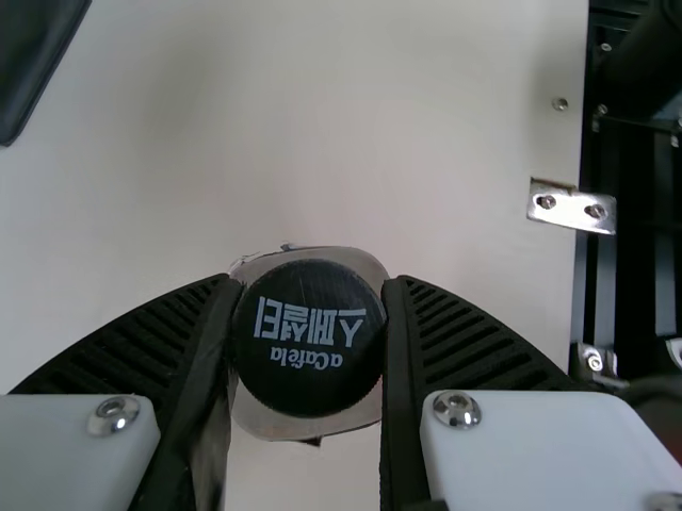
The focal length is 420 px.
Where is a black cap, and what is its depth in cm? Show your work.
Pixel: (309, 322)
Endpoints: (309, 260), (309, 416)
Apparent span = 416 - 260 = 156 px
Real span ~ 3.9 cm
Depth = focal length * real span / apparent span = 420 * 3.9 / 156 = 10.5 cm
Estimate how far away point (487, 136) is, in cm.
35.3
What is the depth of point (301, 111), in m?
0.358
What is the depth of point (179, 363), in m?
0.086
